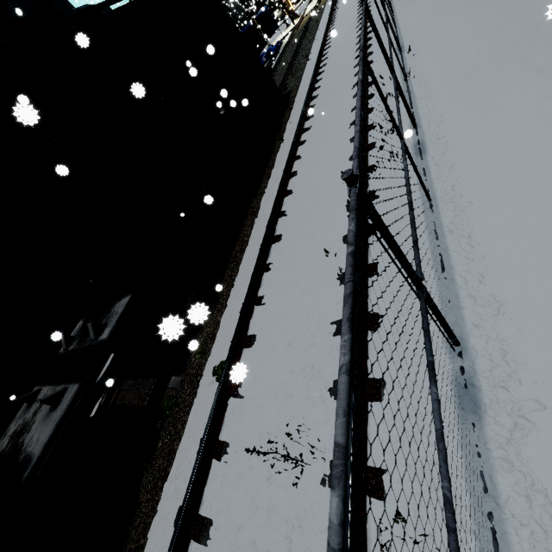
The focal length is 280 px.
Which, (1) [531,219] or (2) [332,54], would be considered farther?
(2) [332,54]

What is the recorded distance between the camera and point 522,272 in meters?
2.62

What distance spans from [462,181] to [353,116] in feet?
13.4

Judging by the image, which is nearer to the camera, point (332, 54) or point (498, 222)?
point (498, 222)

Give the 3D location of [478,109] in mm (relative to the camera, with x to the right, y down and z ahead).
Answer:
(3163, -2610, 4316)

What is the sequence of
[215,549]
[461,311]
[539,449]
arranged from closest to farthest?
[539,449] → [461,311] → [215,549]

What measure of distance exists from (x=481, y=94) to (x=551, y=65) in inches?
33.8

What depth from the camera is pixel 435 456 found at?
2.19 metres

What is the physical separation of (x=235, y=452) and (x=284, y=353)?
4.42 ft

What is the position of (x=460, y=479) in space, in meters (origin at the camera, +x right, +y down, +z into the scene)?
(1.36, 1.50, 2.03)

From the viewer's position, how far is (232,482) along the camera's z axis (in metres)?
3.23

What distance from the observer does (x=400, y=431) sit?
2406mm

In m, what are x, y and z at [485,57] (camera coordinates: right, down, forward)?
(3.87, -4.04, 5.10)

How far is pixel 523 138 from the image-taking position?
3473 millimetres

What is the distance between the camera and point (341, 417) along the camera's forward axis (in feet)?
2.63

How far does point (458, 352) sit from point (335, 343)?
4.25 feet

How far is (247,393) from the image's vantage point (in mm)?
3850

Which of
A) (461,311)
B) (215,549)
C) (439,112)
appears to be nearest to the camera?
(461,311)

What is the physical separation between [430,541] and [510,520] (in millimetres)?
532

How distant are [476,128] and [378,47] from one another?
6.41 meters

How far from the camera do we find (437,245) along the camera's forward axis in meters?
3.28

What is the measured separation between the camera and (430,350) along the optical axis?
5.68 feet

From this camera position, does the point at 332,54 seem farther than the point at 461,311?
Yes
